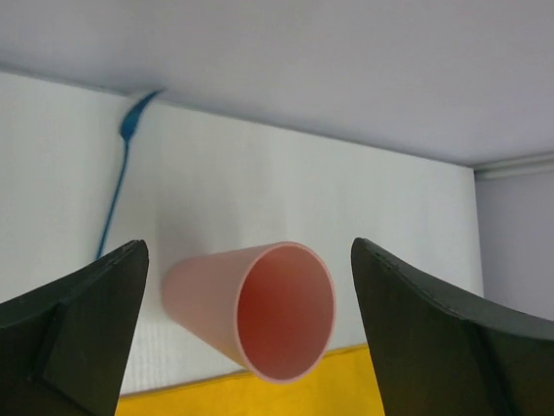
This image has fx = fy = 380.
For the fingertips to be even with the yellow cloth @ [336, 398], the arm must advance 1.0 inches.
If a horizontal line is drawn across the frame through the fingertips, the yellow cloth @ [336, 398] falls below it.
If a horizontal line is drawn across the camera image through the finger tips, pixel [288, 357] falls below it.
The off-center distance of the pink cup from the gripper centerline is 0.4 inches right.
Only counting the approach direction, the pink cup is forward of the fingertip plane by 2.1 inches.
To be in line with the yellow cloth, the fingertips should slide 4.1 inches right.
